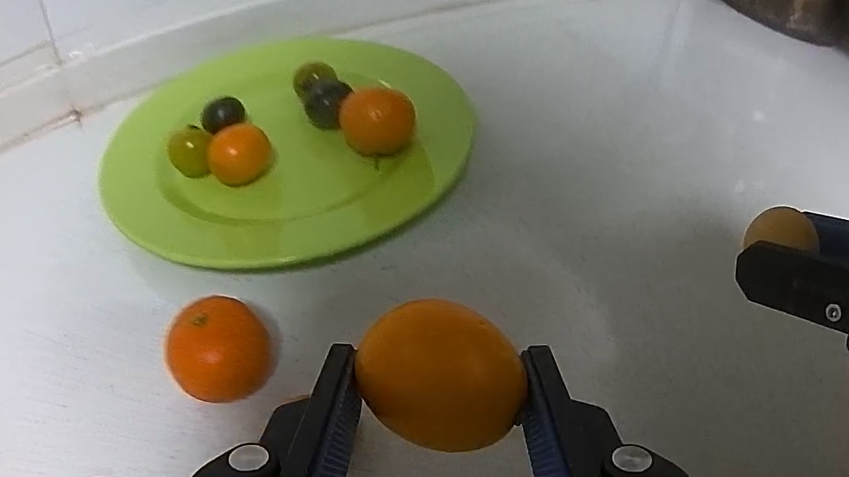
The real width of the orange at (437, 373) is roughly 3.4 centimeters.
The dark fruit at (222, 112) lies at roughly 28.6 centimeters from the camera.
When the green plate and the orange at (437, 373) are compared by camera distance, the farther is the green plate.
